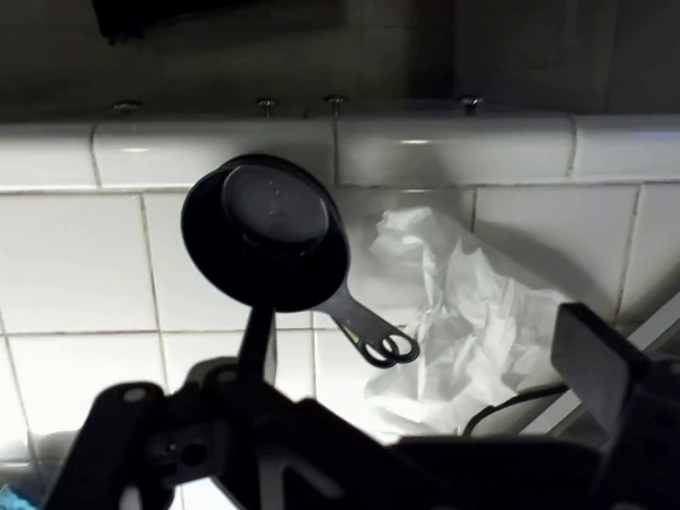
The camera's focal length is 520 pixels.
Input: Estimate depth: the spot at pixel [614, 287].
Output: 0.38 m.
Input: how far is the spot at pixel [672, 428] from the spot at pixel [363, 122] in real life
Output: 0.28 m.
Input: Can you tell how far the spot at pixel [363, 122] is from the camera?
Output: 0.34 m.
